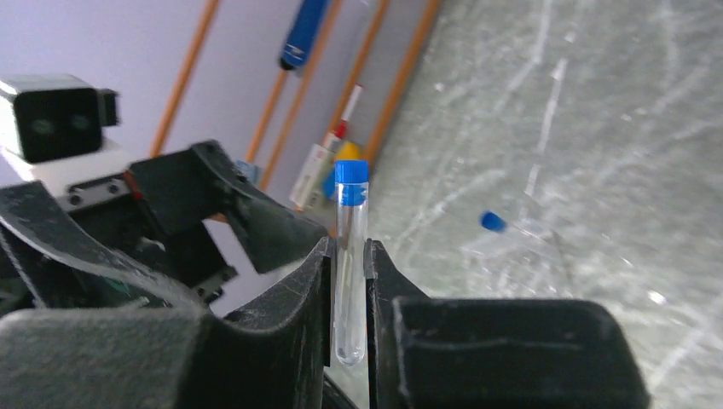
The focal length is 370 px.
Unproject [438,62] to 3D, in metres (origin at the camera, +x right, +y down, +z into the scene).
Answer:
(0.102, -0.203, 0.535)

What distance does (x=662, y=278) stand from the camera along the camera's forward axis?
0.821ft

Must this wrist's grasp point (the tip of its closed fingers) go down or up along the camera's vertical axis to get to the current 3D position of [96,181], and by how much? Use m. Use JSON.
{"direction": "up", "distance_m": 0.031}

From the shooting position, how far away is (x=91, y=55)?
58.0 centimetres

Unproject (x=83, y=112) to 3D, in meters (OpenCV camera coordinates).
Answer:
(-0.163, -0.052, 0.209)

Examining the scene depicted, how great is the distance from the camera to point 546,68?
1.247 feet

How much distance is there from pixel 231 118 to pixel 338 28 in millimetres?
280

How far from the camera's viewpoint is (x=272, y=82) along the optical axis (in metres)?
0.74

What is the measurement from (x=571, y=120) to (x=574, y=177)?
5.8 cm

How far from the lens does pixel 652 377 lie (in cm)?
23.9

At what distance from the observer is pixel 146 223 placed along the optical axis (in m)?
0.22

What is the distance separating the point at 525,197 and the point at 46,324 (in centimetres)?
37.0

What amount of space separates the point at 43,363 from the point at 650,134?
35.9 centimetres

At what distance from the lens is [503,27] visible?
1.476 ft

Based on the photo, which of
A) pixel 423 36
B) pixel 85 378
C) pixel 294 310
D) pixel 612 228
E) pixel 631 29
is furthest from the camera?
pixel 423 36

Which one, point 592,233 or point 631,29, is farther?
point 631,29

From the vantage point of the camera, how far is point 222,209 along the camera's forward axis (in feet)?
0.82

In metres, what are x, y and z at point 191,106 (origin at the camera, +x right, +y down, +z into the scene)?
(-0.319, -0.173, 0.664)

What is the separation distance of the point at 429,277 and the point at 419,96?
0.897 ft

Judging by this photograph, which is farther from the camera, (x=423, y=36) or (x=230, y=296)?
(x=230, y=296)

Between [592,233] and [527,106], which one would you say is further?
[527,106]

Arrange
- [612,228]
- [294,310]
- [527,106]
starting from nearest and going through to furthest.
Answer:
[294,310] → [612,228] → [527,106]

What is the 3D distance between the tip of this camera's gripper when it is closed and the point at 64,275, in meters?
0.14

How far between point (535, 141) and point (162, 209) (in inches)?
12.96

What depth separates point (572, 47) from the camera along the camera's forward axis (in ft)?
1.19

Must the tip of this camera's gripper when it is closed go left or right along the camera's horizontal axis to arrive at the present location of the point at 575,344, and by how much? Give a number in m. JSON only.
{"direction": "right", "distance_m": 0.024}

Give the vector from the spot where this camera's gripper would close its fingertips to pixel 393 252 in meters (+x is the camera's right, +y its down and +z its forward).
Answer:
(0.039, 0.047, 0.339)
